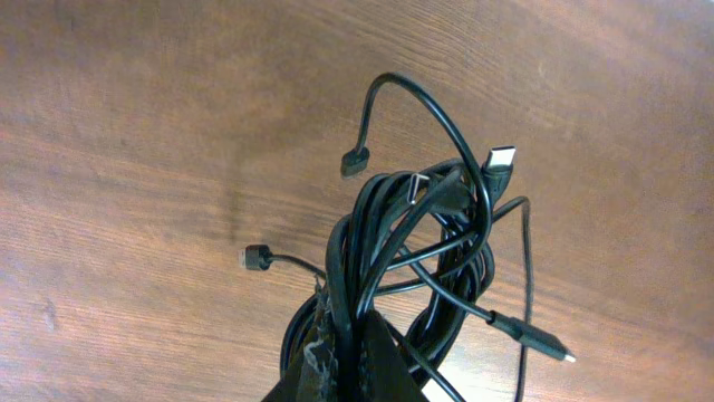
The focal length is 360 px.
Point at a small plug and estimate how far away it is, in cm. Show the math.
Pixel: (253, 257)
Opposite edges: (239, 257), (270, 257)
Size in pixels = 270 − 239 = 31 px
Physical size ≈ 2.0 cm
Distance from the camera = focal length × physical size / size in pixels = 360 × 2.0 / 31 = 23.2 cm
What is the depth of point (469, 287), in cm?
15.0
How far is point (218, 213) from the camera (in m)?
0.239
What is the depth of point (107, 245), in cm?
21.7
